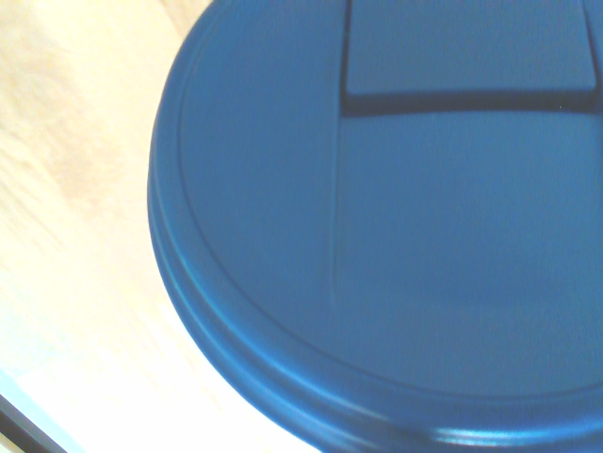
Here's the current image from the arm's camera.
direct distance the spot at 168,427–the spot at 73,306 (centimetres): 13
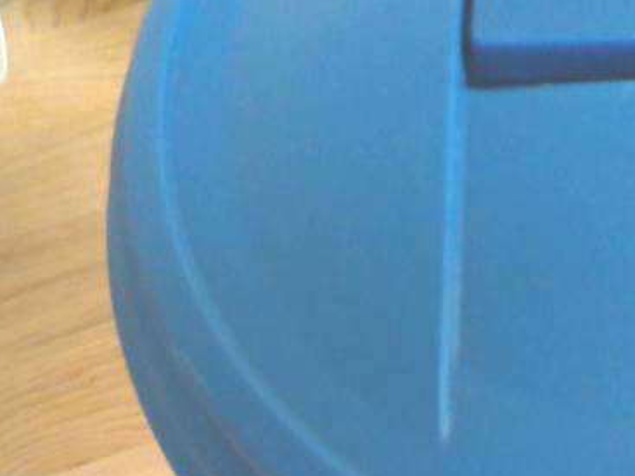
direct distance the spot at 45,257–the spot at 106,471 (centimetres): 9
